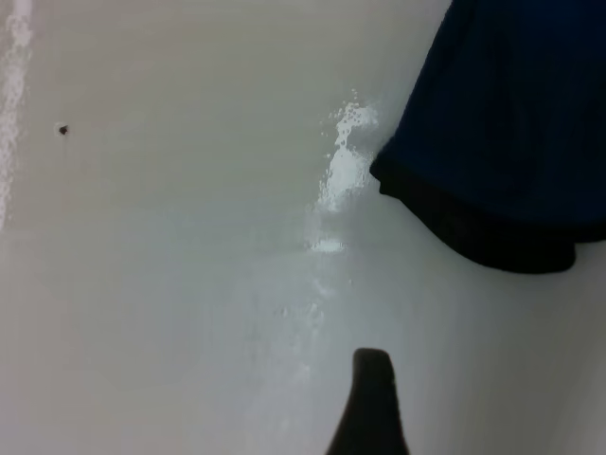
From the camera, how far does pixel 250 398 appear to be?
27.4cm

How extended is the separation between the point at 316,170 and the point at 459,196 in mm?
63

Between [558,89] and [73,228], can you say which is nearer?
[558,89]

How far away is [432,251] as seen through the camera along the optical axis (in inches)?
10.18

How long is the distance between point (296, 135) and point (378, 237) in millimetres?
59

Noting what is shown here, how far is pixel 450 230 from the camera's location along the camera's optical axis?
252 mm

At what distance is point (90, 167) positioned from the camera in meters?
0.268

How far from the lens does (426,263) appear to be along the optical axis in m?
0.259

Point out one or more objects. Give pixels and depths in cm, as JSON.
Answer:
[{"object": "rag", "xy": [502, 141], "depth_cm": 23.8}]

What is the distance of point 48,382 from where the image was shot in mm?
282

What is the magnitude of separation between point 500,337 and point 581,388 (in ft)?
0.138

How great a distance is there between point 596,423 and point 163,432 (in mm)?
200

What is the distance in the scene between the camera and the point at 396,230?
259 millimetres

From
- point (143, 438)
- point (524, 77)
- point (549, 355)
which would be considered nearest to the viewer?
point (524, 77)

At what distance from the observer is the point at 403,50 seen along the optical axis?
25.1 cm

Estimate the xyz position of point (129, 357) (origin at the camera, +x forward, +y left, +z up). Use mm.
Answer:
(277, 80, -60)

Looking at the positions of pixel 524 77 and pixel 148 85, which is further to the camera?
pixel 148 85

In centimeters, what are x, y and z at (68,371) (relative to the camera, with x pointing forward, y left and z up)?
(28.0, 11.0, -6.7)
